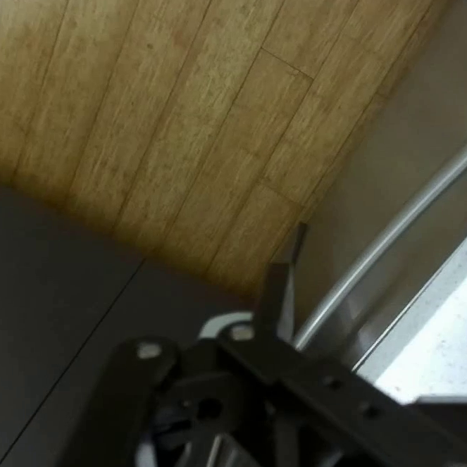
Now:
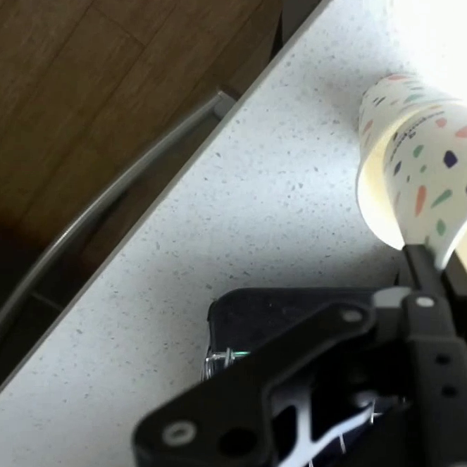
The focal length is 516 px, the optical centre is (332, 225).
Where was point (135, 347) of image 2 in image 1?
hidden
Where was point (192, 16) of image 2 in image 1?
[357, 40]
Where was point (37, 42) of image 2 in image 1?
[215, 94]
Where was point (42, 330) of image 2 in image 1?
hidden
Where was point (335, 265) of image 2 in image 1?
out of view
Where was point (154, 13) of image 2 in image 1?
[320, 45]
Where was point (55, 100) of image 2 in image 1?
[233, 146]
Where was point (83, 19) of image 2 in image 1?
[254, 64]
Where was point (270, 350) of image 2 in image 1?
on the gripper
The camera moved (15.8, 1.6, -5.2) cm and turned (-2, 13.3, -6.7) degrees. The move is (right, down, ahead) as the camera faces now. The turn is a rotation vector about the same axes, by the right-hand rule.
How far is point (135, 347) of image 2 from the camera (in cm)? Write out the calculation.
Same point in image 1: hidden, so can't triangulate
Depth ≈ 44.6 cm
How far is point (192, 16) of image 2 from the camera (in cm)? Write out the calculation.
Same point in image 1: (357, 40)
Lens distortion: small
Without the rotation = (357, 40) rotated by (2, -13.3, 6.7) degrees = (259, 14)
Parallax in x = 259 - 192 = 67 px
Pixels from centre = 259 - 332 = -73 px
Depth = (focal length * move right - pixels from centre * move ahead) / parallax = (516 * 15.8 - (-73) * (-5.2)) / 67 = (8152.8 - 379.6) / 67 = 7773.2 / 67 = 116.0 cm
